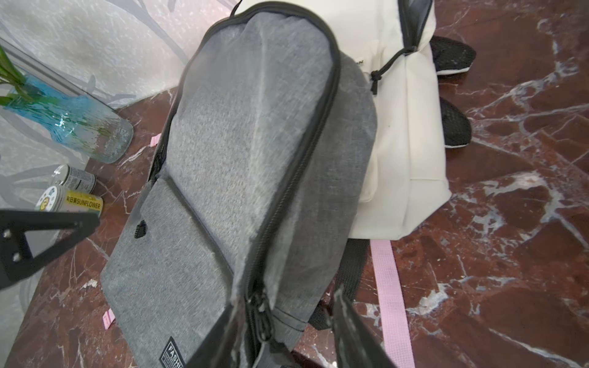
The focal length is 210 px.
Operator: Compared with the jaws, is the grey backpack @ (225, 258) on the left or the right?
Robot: Left for the grey backpack @ (225, 258).
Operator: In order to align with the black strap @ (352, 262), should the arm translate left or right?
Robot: My answer: right.
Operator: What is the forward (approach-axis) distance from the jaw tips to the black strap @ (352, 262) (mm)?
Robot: It's 122 mm.
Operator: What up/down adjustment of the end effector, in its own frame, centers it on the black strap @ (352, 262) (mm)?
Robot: The gripper should go 101 mm down.
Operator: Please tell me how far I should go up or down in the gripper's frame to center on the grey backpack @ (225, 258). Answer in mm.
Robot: Move the gripper 51 mm down.
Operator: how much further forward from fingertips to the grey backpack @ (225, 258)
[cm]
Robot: About 7.7 cm along the axis.
